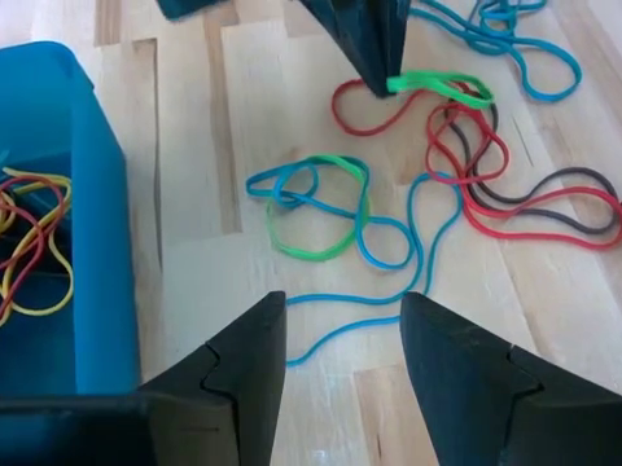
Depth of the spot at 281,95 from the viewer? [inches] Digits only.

10.3

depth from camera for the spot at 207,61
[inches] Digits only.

10.8

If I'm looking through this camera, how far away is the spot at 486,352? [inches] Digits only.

2.8

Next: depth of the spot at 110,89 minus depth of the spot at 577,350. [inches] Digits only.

2.8

